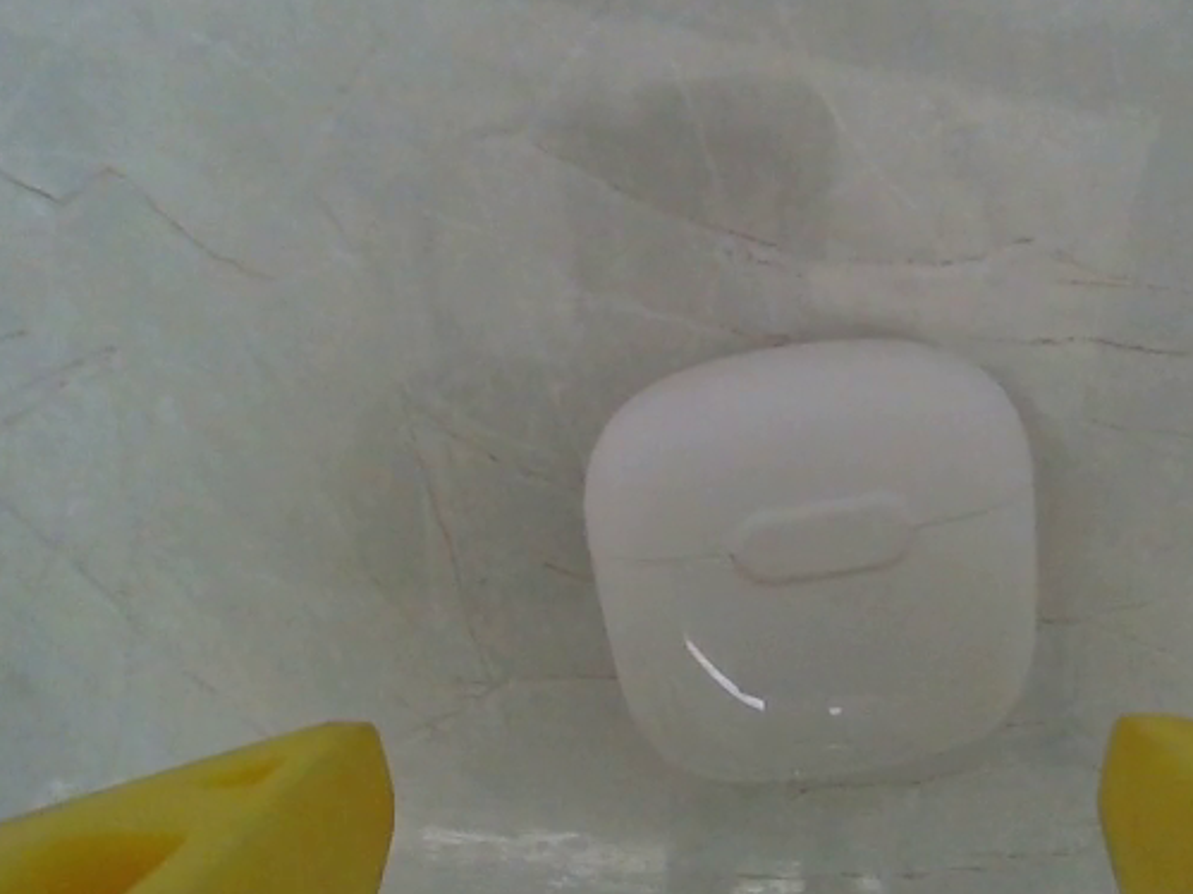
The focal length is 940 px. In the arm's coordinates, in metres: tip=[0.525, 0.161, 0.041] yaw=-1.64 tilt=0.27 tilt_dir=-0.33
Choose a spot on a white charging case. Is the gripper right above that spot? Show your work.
White charging case: at (811, 512)
Spot straight below the gripper: (739, 746)
Offset right in the picture ≈ 0.006 m
Offset up in the picture ≈ 0.026 m
Picture right, in the arm's axes = (cos(yaw), sin(yaw)) = (cos(-1.64), sin(-1.64)) = (-0.069, -0.998)
Picture up, in the arm's axes = (-sin(yaw), cos(yaw)) = (0.998, -0.069)
Move = offset right * picture right + offset up * picture up = 0.006 * (-0.069, -0.998) + 0.026 * (0.998, -0.069) = (0.026, -0.008) m
Target = tip + move = (0.525, 0.161) + (0.026, -0.008) = (0.551, 0.153) m
Distance to move = sqrt(0.026^2 + (-0.008)^2) = 0.027 m
Lined up (within 0.02 m)? 0.027 >= 0.02, so no
